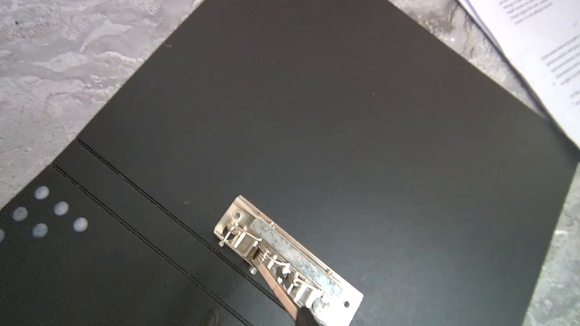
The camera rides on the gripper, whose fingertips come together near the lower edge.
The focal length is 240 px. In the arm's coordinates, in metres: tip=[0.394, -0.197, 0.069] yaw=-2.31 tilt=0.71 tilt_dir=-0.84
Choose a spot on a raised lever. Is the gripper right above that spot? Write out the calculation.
Raised lever: at (280, 294)
Going straight down, the gripper lands at: (246, 295)
Offset right in the picture ≈ 0.016 m
Offset up in the picture ≈ 0.004 m
Picture right, in the arm's axes = (cos(yaw), sin(yaw)) = (cos(-2.31), sin(-2.31)) = (-0.674, -0.739)
Picture up, in the arm's axes = (-sin(yaw), cos(yaw)) = (0.739, -0.674)
Move = offset right * picture right + offset up * picture up = 0.016 * (-0.674, -0.739) + 0.004 * (0.739, -0.674) = (-0.008, -0.015) m
Target = tip + move = (0.394, -0.197) + (-0.008, -0.015) = (0.386, -0.212) m
Length of the move = sqrt((-0.008)^2 + (-0.015)^2) = 0.017 m
Lined up (within 0.02 m)? 0.017 < 0.02, so yes
